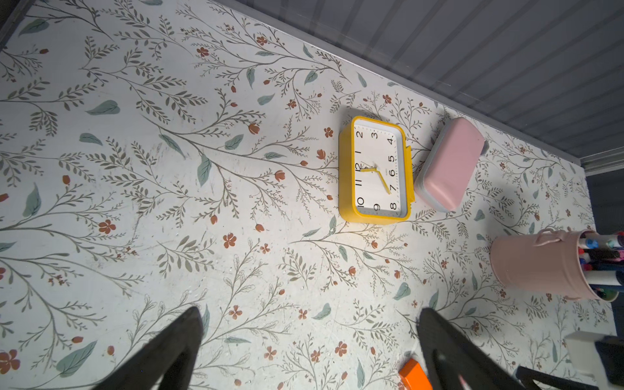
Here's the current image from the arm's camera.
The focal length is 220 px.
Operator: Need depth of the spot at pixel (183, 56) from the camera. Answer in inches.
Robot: It's about 12.0 inches away.
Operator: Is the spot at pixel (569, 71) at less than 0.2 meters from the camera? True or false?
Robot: False.
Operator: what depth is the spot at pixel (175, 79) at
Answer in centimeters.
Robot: Estimated at 29.5 centimeters.
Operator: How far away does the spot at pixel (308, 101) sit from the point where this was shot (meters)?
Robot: It's 0.353 meters away.
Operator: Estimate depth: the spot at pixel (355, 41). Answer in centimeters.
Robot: The camera is 40.8 centimeters from the spot at pixel (355, 41).
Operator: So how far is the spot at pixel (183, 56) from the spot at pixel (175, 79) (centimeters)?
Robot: Close to 3.6 centimeters.
